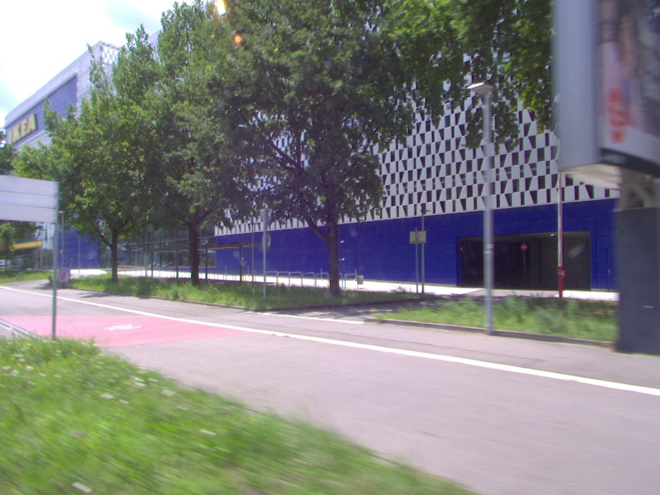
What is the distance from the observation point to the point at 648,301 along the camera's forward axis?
7.50m

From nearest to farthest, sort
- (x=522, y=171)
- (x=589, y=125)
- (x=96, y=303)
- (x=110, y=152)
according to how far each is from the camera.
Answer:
(x=589, y=125) → (x=96, y=303) → (x=110, y=152) → (x=522, y=171)

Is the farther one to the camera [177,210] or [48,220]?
[177,210]

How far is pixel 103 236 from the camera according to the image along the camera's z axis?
3747cm

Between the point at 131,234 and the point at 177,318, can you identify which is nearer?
the point at 177,318

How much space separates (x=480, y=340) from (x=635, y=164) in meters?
3.71

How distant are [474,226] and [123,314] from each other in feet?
73.1

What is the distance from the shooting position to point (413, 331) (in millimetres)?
9958

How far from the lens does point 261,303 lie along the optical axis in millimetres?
15959

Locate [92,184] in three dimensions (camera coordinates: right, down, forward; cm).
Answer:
(-1401, -357, 2810)

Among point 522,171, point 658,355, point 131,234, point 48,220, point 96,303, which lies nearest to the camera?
point 658,355

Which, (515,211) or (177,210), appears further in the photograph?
(515,211)

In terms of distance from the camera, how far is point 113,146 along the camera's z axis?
24.9 meters

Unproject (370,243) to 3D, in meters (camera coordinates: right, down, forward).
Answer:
(2.92, -0.29, 35.74)

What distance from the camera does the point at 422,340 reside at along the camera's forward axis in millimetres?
8874

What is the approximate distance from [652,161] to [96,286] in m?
26.3

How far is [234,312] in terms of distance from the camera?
14.5 metres

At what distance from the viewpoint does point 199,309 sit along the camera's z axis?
15.6 metres

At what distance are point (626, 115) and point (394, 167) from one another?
27.8m

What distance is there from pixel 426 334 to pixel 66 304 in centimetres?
1432

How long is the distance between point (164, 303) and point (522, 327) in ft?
42.2

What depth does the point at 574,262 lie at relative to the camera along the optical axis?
34.3 meters

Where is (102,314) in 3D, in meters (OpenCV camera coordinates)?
(-6.94, 1.97, 14.52)
